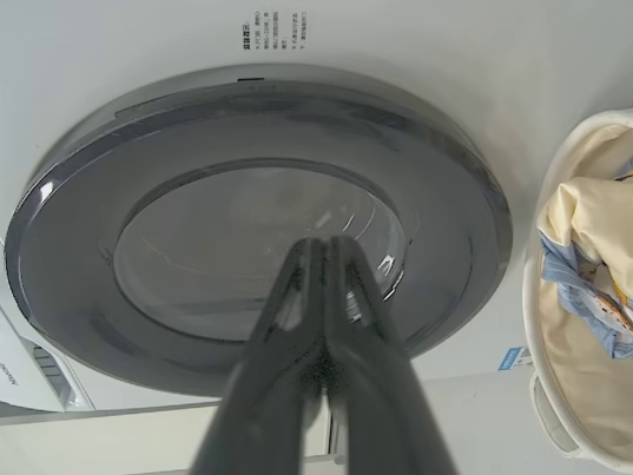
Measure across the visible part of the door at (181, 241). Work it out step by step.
True size ≈ 44.8 cm
Opposite edges: (7, 278), (494, 176)
Apparent size = √((494 - 7)² + (278 - 176)²) = 498 px
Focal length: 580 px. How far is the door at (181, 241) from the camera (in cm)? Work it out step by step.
Distance from the camera = focal length · true size / apparent size = 580 · 44.8 / 498 = 52.2 cm
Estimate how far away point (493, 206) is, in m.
0.523
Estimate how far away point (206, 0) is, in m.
0.411
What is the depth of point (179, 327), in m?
0.689
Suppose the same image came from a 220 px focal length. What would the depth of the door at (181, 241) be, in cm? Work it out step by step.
Distance from the camera = focal length · true size / apparent size = 220 · 44.8 / 498 = 19.8 cm
